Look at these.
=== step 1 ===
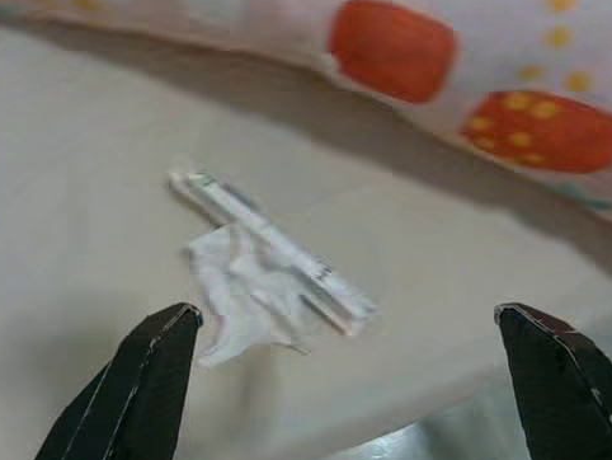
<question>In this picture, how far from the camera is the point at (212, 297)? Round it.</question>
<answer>Its depth is about 32 centimeters.</answer>
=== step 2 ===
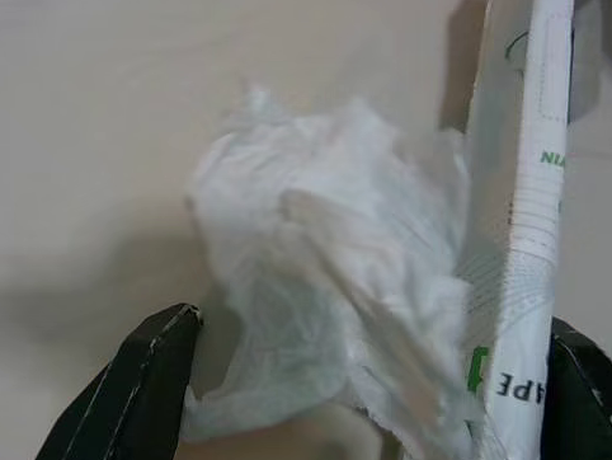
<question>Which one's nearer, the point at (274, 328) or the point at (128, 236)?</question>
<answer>The point at (274, 328) is closer.</answer>
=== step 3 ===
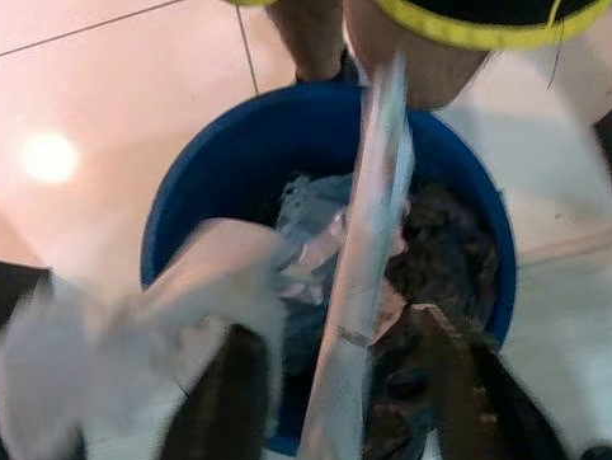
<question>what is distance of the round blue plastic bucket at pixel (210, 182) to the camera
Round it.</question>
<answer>Approximately 50 centimeters.</answer>
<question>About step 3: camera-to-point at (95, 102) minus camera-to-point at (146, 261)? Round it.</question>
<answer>Approximately 36 centimeters.</answer>
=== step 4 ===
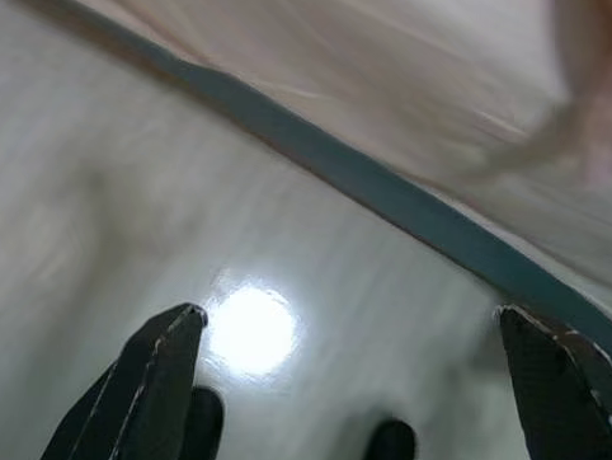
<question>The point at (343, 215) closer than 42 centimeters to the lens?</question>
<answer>no</answer>
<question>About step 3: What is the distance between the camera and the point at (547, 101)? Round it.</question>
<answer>It's about 69 centimeters away.</answer>
